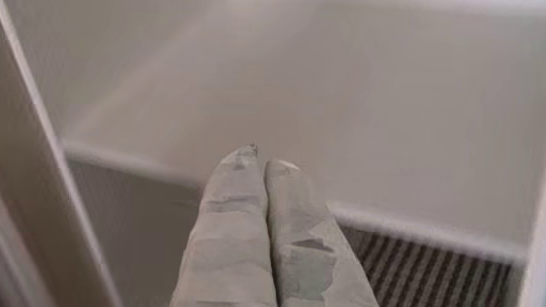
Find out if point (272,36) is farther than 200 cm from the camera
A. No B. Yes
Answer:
A.
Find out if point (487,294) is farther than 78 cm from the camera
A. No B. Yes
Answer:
B.
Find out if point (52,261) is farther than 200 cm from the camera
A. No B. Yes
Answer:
A.
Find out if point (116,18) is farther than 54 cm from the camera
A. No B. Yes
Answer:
B.
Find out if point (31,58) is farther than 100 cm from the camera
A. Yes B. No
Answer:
B.
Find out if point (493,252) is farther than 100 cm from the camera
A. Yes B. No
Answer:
B.
